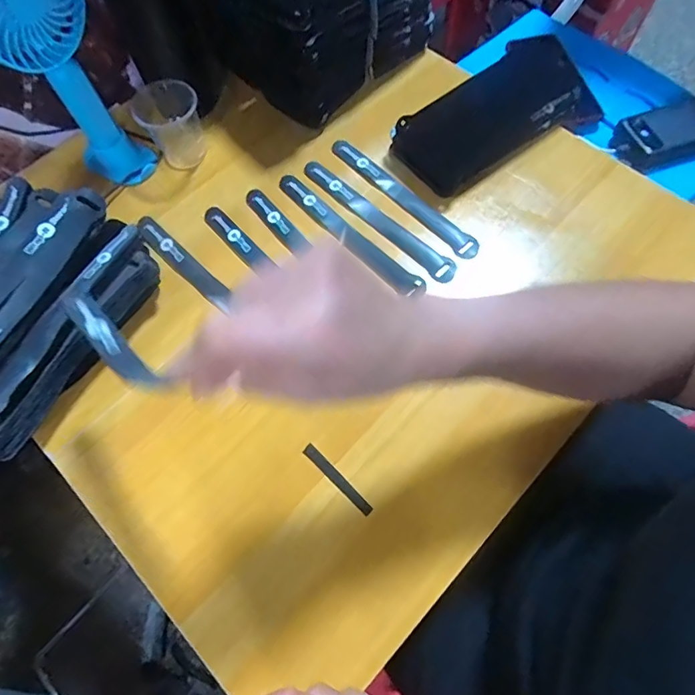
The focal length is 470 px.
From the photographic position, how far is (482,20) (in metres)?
1.274

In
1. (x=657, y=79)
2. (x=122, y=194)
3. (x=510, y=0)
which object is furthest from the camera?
(x=510, y=0)

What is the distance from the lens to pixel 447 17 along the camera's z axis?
4.396 feet

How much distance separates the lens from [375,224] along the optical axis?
1.574 ft

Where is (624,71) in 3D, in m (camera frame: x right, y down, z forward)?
(0.432, -0.431, 0.731)

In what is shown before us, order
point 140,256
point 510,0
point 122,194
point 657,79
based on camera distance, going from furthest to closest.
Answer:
point 510,0
point 657,79
point 122,194
point 140,256

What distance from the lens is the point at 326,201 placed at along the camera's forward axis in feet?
1.612

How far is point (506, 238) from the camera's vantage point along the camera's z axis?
0.461 m

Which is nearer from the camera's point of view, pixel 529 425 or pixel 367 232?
pixel 529 425

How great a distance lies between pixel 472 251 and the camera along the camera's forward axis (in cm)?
46.1

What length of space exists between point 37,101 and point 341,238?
0.405m

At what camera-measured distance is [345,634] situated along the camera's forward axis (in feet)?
1.142

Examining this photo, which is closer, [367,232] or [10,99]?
[367,232]

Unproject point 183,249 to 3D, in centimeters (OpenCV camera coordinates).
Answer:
(-16.7, -9.9, 47.5)

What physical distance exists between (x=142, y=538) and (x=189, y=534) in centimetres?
3.8

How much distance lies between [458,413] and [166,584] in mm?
255

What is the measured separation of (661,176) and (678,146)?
4.2cm

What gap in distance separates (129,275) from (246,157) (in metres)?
0.204

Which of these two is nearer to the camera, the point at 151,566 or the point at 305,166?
the point at 151,566

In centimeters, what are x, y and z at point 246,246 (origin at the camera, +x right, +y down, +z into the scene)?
(-10.2, -10.2, 47.3)

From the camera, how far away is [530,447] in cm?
36.0

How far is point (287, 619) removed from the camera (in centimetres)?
34.6

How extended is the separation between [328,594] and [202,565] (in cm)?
9.8
